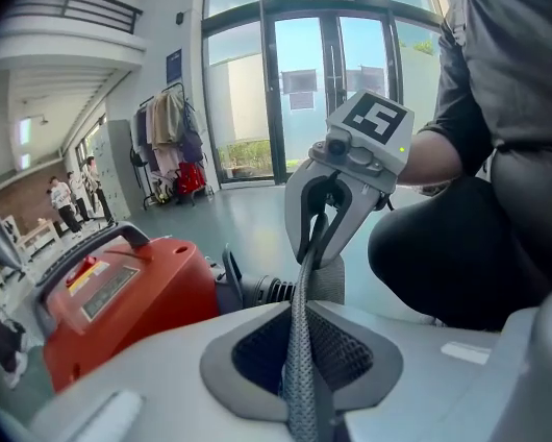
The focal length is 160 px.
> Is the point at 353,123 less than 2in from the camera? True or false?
False.
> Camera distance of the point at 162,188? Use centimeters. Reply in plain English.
Seen from the camera, the point at 162,188 lies at a depth of 161.2cm.
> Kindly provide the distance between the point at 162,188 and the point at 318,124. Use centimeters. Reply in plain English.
The point at 162,188 and the point at 318,124 are 187.7cm apart.
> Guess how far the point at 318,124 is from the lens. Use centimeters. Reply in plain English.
Looking through the camera, the point at 318,124 is about 157.0cm away.
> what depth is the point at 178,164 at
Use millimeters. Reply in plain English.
The point at 178,164 has a depth from the camera of 1604mm.
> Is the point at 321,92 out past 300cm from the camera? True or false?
False.
